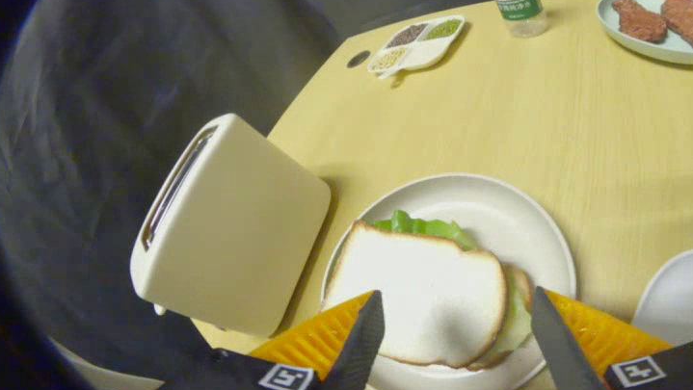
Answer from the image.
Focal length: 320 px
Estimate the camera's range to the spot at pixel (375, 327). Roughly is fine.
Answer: 0.13 m
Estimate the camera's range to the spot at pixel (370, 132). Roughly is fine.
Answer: 0.41 m
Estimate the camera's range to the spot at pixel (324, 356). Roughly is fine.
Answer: 0.10 m
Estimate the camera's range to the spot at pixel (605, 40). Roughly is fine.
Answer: 0.24 m
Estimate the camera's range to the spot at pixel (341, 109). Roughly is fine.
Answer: 0.50 m
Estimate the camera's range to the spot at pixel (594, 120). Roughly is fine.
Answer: 0.21 m
